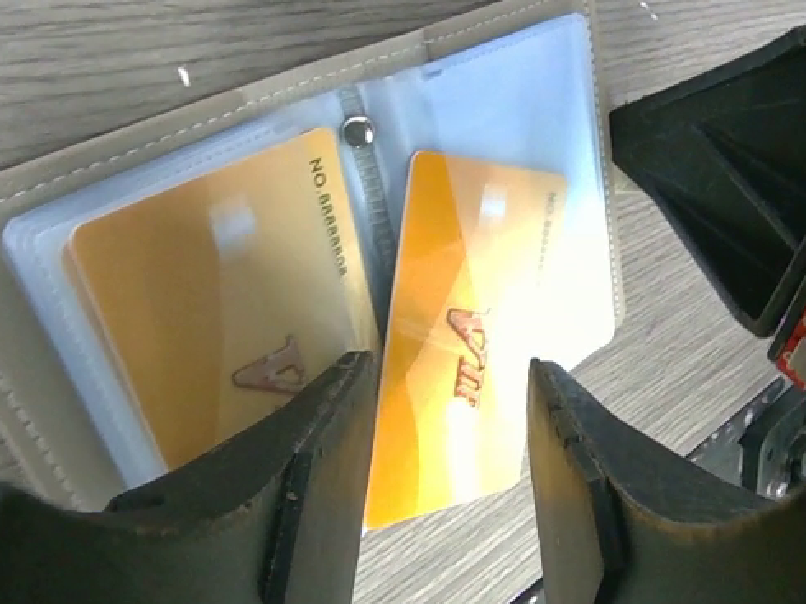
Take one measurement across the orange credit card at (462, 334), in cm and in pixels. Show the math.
Physical size ≈ 8.4 cm
Opposite edges: (434, 511), (491, 163)
Size in the image = √((491 - 434)² + (511 - 163)²) = 353 px
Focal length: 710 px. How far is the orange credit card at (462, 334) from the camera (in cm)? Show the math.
Distance from the camera = focal length × physical size / size in the image = 710 × 8.4 / 353 = 16.9 cm
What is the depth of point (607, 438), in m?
0.10
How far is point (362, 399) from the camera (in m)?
0.13
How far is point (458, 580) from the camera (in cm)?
20.9
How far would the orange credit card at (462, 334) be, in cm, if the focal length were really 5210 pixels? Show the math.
Distance from the camera = focal length × physical size / size in the image = 5210 × 8.4 / 353 = 124.0 cm
